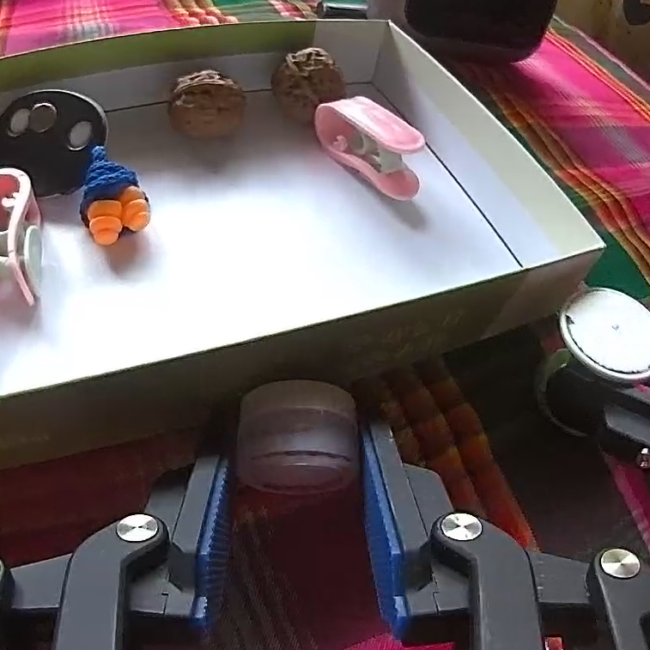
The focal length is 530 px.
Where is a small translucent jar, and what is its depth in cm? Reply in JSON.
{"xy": [294, 439], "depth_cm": 10.2}
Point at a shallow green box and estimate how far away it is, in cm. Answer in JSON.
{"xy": [38, 439], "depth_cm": 10.4}
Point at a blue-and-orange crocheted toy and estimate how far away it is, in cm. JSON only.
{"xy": [112, 197], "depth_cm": 15.4}
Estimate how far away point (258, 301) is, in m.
0.154
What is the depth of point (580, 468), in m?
0.133
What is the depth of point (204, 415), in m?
0.121
